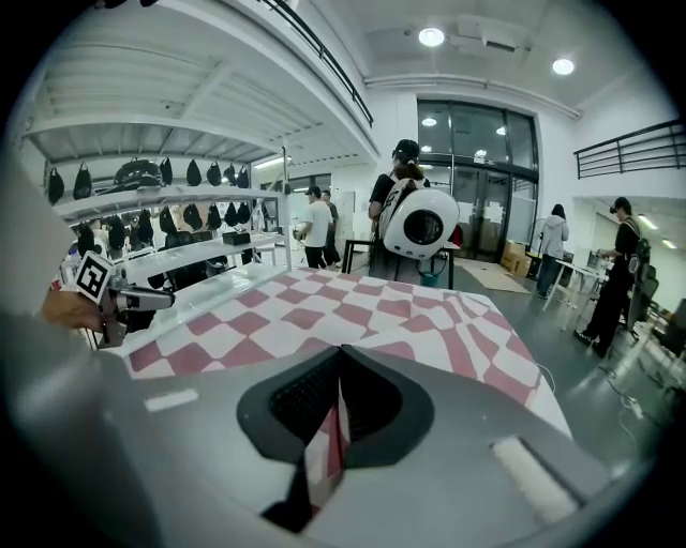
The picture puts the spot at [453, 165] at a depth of 3.15 m.
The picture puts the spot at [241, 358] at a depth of 0.21 m.
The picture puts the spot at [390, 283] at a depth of 0.52 m.
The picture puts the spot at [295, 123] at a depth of 2.12 m.
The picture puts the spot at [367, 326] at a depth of 0.31 m.
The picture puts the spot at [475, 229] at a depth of 3.37 m.
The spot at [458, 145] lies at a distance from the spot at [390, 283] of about 4.83 m.
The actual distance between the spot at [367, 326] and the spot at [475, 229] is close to 4.60 m.
